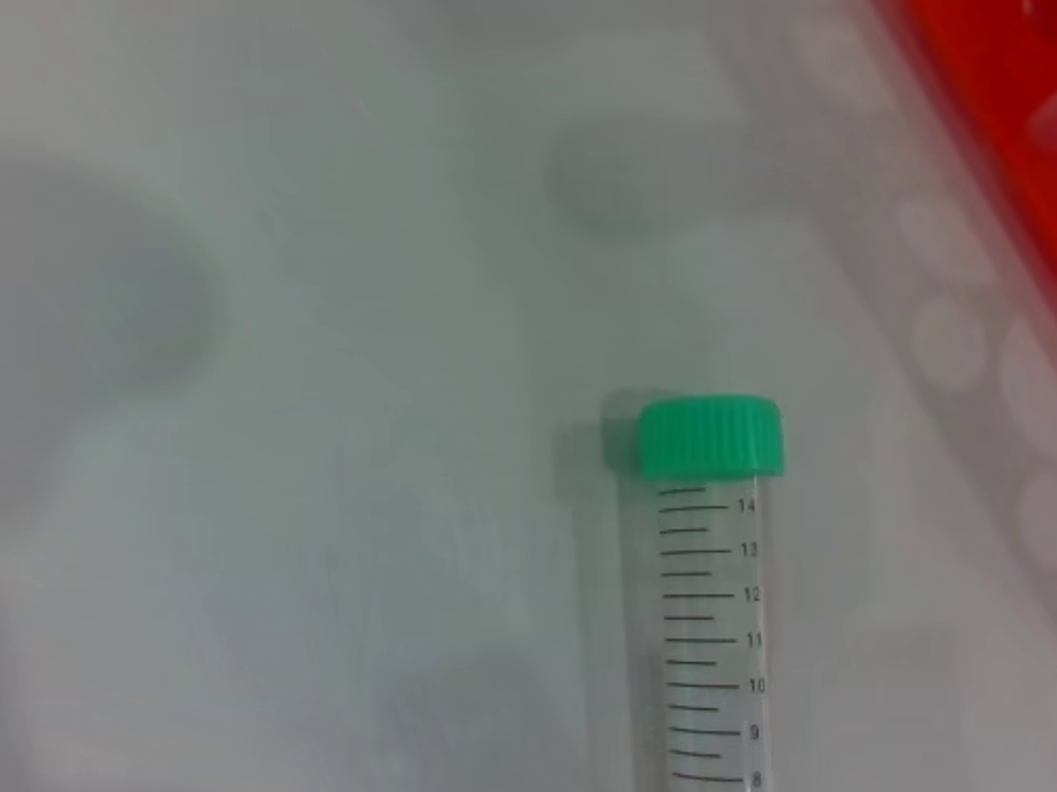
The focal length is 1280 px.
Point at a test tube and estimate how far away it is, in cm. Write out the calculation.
Pixel: (711, 452)
Opposite edges: (630, 641), (766, 643)
Size in the image = sqrt((766 - 630)^2 + (643 - 641)^2) = 136 px
Actual size ≈ 1.9 cm
Depth = focal length * actual size / size in the image = 1280 * 1.9 / 136 = 17.9 cm
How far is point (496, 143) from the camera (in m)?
0.187
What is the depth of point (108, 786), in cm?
14.9
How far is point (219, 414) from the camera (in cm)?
16.1
